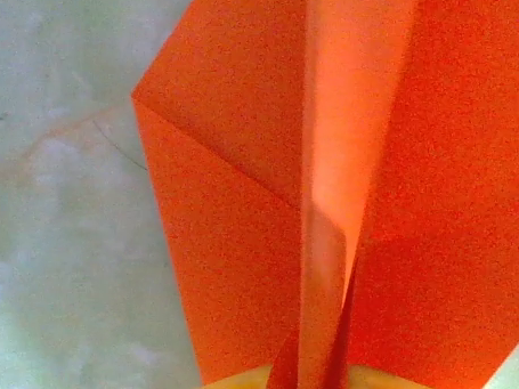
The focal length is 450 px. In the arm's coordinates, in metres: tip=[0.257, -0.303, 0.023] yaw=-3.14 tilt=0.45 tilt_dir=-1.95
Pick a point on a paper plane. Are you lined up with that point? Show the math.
Paper plane: pixel (400, 175)
Spot straight below the gripper: (314, 359)
Gap right in the picture ≈ 0.021 m
Gap up in the picture ≈ 0.040 m
Picture right, in the arm's axes = (cos(yaw), sin(yaw)) = (cos(-3.14), sin(-3.14)) = (-1.000, -0.002)
Picture up, in the arm's axes = (-sin(yaw), cos(yaw)) = (0.002, -1.000)
Move = gap right · picture right + gap up · picture up = 0.021 · (-1.000, -0.002) + 0.040 · (0.002, -1.000) = (-0.021, -0.040) m
Goal = tip + move = (0.257, -0.303) + (-0.021, -0.040) = (0.236, -0.343) m
Distance to move = √((-0.021)² + (-0.040)²) = 0.045 m
Lined up (within 0.02 m)? 0.045 ≥ 0.02, so no
